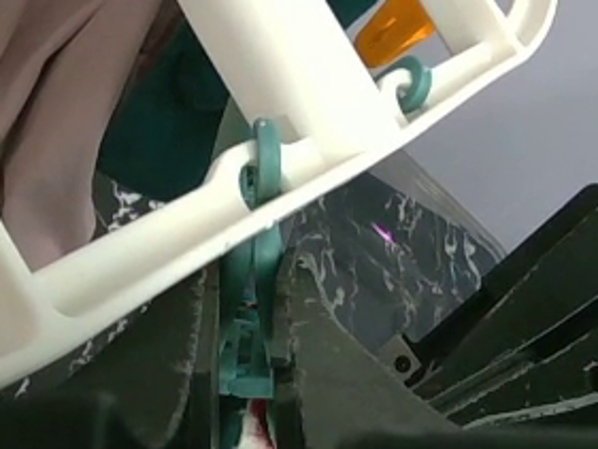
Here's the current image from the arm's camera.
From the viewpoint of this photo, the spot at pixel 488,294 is 24.5 cm away.
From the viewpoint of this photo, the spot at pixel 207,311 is 11.5 cm away.
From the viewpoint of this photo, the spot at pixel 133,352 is 9.7 cm away.
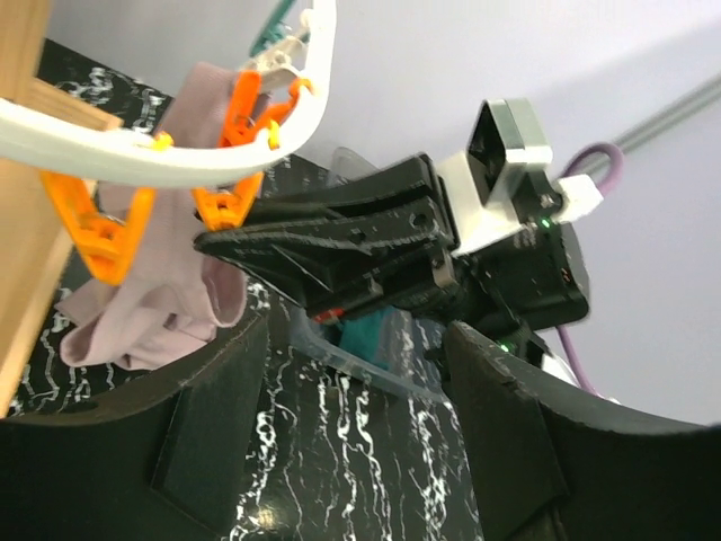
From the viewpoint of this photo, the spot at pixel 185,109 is 28.0 cm away.
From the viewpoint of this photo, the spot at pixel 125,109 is 64.3 cm away.
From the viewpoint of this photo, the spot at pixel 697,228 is 80.6 cm away.
